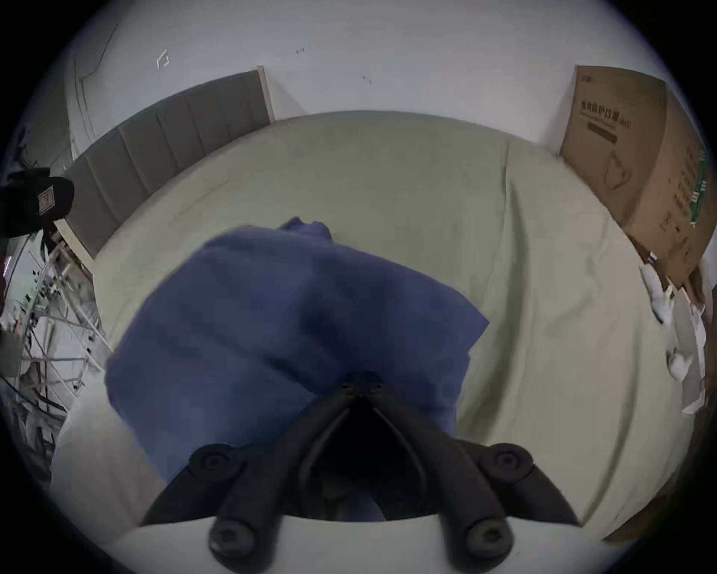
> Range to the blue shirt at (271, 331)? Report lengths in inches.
4.8 in
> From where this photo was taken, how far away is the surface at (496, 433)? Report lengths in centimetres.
9.3 cm
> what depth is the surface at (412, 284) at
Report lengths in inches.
4.9 in
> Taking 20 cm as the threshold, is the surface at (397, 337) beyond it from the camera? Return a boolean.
False
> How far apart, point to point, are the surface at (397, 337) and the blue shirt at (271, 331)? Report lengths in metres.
0.075 m
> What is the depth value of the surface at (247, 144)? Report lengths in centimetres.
58.1 cm
